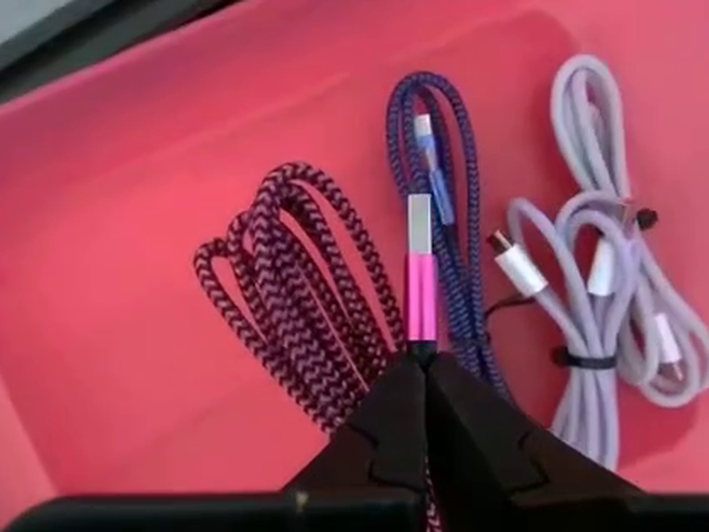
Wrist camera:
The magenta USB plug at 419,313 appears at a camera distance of 4.5 inches.
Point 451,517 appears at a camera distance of 3.2 inches.
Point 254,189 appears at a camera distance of 7.6 inches.
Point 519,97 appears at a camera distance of 7.5 inches.
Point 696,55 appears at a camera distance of 7.4 inches.
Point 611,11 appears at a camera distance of 7.4 inches.
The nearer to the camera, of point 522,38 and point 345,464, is point 345,464.
